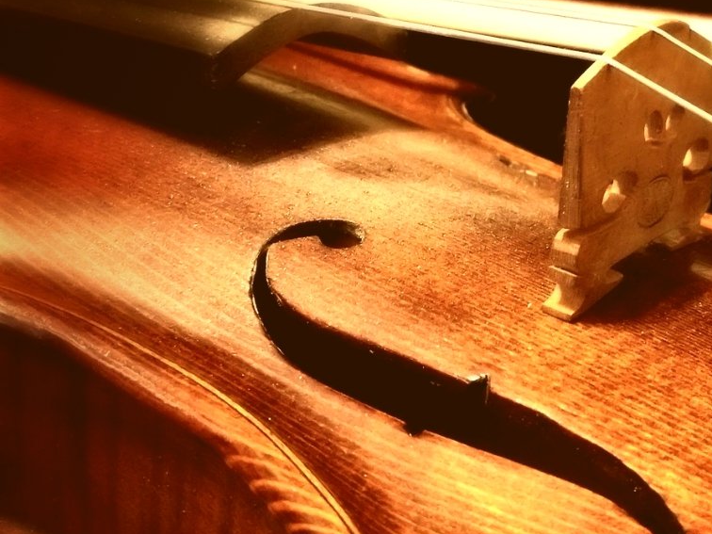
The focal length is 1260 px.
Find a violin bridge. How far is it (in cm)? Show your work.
Position in the image: (633, 161)
Opposite edges: (572, 317), (685, 25)
Apparent size = √((685 − 572)² + (317 − 25)²) = 313 px
Physical size ≈ 3.5 cm
Distance = focal length × physical size / apparent size = 1260 × 3.5 / 313 = 14.1 cm
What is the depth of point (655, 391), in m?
0.131
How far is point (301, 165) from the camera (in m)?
0.171
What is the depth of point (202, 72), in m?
0.172
